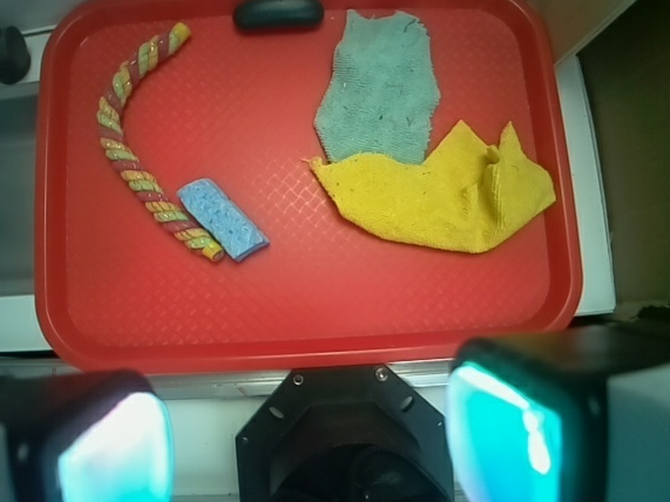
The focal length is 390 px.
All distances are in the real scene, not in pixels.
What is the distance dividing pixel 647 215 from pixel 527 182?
93 millimetres

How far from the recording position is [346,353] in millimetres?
275

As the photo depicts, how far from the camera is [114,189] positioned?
288 mm

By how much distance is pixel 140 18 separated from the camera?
0.976 feet

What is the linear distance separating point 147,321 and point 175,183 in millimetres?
108

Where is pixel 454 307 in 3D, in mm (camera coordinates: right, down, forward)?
(92, 44, 300)

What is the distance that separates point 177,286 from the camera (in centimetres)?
28.5

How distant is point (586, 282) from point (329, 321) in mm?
215

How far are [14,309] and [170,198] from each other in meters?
0.158

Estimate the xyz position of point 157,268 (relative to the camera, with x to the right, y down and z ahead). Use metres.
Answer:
(-0.134, 0.013, 0.285)

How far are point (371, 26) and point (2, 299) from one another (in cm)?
37.4

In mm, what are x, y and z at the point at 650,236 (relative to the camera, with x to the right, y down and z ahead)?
(240, -11, 287)

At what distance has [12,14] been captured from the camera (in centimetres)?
28.5

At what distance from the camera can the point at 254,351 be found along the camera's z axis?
0.276 metres

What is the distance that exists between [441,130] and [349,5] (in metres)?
0.129

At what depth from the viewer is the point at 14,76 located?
0.957ft

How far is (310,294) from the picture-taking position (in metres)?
0.292

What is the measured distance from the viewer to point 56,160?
0.278 m
